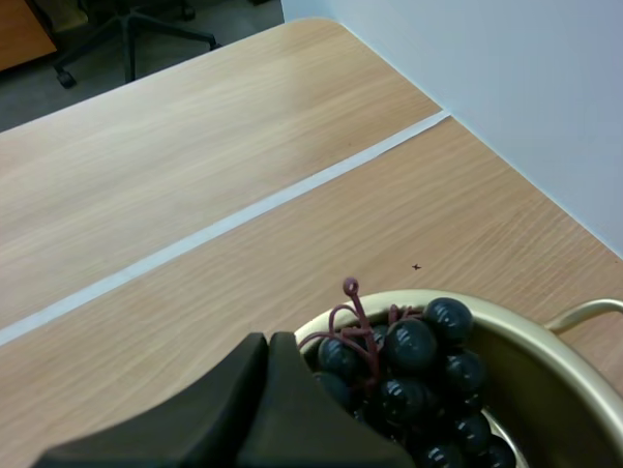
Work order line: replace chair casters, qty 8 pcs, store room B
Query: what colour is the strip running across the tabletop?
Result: The strip is white.
Query: depth from camera for the loop handle at (592,314)
Use centimetres. Tell me briefly.
Result: Close to 24.0cm.
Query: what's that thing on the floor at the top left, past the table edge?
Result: It's the black wheeled base of an office chair.
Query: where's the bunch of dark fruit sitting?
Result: in the gold pot
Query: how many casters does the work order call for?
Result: 8 pcs
